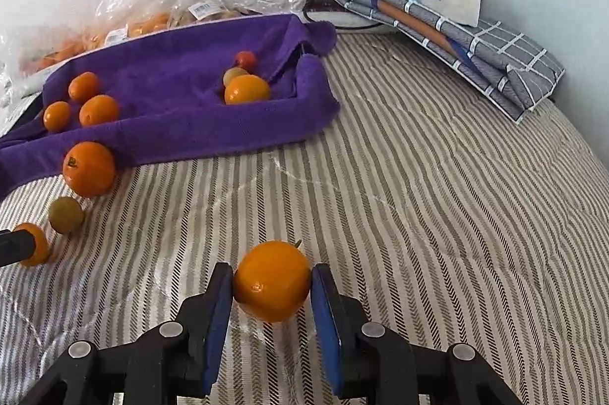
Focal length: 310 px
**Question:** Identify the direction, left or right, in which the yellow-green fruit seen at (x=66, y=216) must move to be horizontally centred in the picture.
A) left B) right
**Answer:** B) right

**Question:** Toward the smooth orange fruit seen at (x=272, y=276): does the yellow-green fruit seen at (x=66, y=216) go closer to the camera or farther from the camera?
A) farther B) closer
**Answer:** B) closer

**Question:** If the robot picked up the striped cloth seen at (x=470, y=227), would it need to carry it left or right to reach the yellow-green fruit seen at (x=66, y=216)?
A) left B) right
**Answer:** A) left

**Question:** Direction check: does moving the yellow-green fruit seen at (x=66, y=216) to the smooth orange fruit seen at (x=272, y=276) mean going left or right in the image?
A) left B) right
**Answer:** B) right

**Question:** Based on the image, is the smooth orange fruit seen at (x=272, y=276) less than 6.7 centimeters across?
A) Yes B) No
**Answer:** A) Yes

